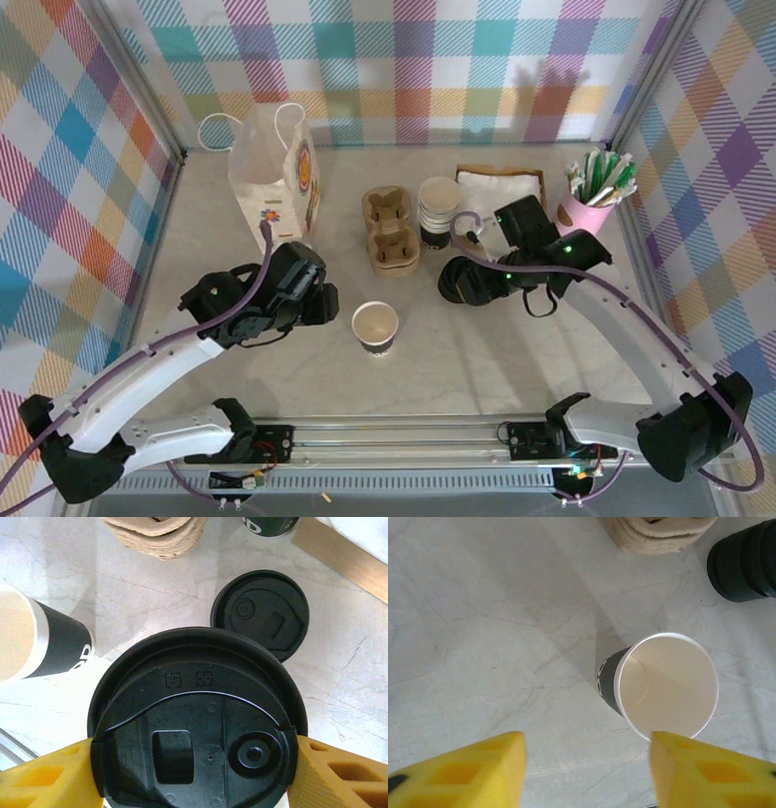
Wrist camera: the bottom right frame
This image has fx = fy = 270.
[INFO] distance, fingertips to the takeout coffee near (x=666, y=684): 20.8 cm
